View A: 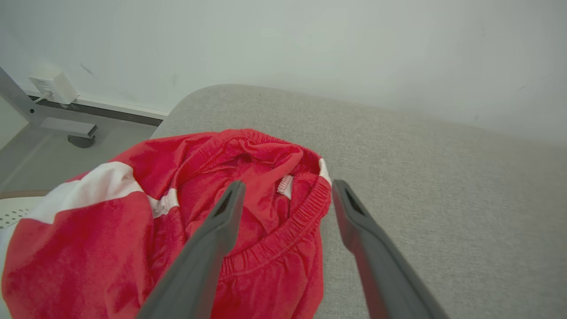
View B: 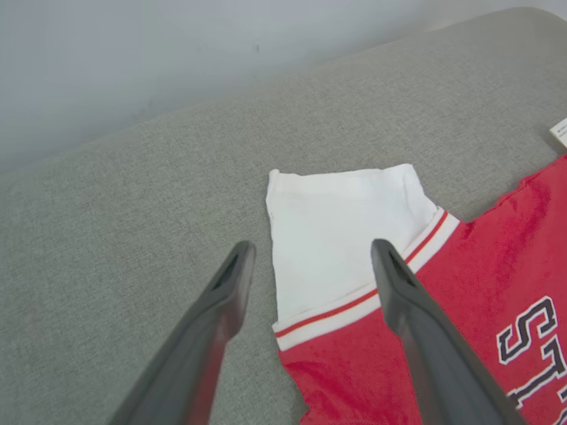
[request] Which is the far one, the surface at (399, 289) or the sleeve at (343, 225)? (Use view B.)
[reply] sleeve at (343, 225)
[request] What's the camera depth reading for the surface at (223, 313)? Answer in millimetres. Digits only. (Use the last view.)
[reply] 77
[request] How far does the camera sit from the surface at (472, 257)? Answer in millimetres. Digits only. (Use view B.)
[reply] 202
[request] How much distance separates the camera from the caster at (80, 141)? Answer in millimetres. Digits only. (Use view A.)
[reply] 616
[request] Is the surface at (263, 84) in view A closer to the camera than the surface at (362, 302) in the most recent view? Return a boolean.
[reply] False
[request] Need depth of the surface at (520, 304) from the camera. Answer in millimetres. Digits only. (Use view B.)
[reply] 191
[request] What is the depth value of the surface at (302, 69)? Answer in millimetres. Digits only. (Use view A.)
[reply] 467
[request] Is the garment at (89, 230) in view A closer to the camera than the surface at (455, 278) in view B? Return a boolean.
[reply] True
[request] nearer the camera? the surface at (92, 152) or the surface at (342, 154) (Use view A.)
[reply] surface at (342, 154)
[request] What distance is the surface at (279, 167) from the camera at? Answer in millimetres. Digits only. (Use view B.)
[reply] 239
